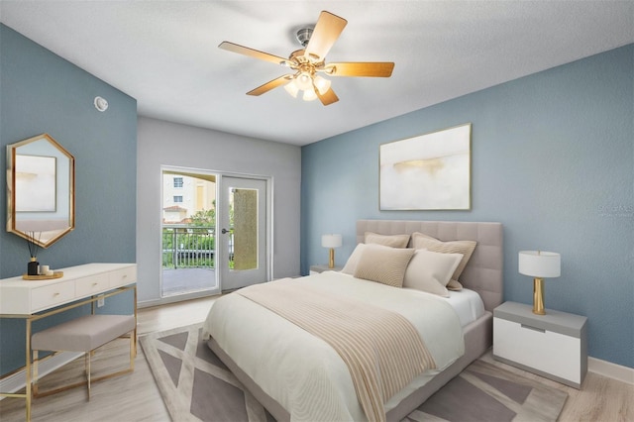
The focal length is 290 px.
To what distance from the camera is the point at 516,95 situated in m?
2.86

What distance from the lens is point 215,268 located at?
4711 mm

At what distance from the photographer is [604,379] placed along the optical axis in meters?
2.29

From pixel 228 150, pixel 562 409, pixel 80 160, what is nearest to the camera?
pixel 562 409

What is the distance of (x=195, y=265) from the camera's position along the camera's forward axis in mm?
6605

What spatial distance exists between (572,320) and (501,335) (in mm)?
518

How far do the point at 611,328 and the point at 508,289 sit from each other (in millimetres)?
740

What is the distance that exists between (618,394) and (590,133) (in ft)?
6.60

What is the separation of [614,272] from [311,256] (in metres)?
3.90

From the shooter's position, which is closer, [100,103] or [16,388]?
[16,388]

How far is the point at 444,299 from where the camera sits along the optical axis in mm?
2543

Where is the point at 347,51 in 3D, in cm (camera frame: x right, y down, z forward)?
(24, -129, 236)

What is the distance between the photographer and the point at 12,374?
2.12 m

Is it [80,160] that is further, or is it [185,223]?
[185,223]

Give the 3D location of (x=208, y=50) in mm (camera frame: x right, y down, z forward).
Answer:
(-870, -1292, 2348)

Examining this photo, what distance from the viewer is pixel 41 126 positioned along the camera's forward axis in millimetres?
2365

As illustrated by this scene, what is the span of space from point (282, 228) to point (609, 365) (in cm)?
435

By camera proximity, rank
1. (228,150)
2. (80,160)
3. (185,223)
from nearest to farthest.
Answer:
1. (80,160)
2. (228,150)
3. (185,223)

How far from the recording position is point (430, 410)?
6.30ft

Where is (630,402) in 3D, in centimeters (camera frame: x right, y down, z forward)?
(216, 132, 202)

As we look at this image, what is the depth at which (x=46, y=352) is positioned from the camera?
2.45 meters

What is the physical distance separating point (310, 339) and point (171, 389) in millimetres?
1222
